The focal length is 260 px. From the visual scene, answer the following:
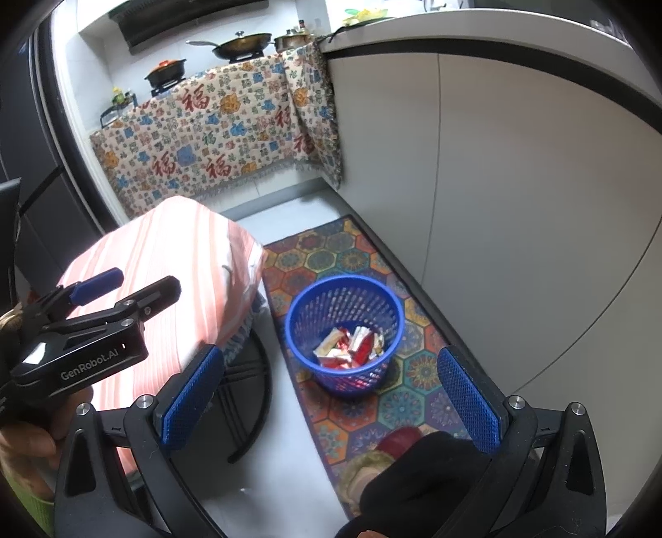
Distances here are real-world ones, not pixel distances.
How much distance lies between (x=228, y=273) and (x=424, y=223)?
0.470 metres

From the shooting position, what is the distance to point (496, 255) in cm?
39.5

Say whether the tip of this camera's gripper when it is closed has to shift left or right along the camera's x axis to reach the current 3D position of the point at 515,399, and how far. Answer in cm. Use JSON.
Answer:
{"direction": "right", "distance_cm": 6.3}

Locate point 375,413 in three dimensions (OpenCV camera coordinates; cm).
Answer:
(13.0, 38.4, 61.9)

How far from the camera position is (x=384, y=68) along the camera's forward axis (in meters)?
0.434

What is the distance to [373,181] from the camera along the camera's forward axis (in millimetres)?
779

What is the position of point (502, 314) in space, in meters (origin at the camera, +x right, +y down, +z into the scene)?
(0.351, 0.082, 0.423)

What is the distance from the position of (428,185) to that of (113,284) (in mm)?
585

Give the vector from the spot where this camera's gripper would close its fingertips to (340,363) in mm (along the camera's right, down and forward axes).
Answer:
(31, 212, 550)

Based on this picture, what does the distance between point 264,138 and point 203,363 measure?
1.193 metres

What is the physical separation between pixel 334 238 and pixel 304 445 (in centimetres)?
83.0

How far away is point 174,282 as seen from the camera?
15.2 cm

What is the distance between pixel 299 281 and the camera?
3.214ft

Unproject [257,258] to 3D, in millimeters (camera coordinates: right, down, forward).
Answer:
(-159, -33, 553)

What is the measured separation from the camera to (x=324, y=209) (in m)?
1.290

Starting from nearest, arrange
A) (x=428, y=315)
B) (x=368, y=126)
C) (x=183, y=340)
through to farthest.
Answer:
(x=183, y=340) < (x=368, y=126) < (x=428, y=315)

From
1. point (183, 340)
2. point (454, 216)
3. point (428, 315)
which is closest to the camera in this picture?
point (183, 340)

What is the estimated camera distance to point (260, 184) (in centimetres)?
122.9

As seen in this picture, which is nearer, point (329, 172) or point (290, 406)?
point (290, 406)

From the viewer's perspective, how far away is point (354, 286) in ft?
2.092

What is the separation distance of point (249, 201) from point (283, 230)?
0.278 metres

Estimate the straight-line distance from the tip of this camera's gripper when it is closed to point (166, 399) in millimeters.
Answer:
85

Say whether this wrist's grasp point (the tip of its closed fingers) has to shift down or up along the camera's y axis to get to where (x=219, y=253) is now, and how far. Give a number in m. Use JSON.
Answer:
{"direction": "up", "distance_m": 0.070}

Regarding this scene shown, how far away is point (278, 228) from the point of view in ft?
4.047

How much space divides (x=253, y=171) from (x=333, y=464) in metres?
1.235

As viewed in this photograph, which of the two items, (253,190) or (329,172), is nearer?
(329,172)

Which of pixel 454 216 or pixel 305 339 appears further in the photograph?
pixel 305 339
